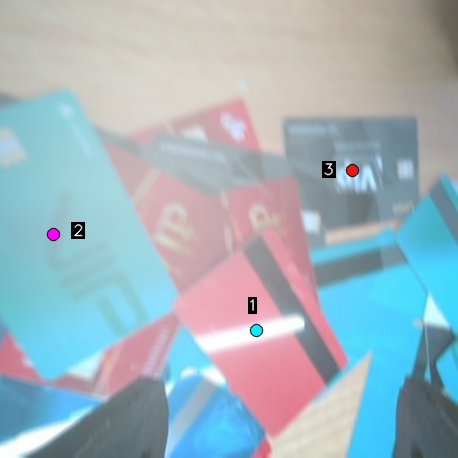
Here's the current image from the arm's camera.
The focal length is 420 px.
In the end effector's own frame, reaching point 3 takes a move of 3.3cm to the right, 1.9cm up and 13.0cm forward.
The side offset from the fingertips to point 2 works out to 7.7cm to the left.
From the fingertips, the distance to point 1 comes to 8.6cm.
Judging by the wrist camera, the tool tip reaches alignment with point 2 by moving up.
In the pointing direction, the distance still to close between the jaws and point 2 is 5.6cm.
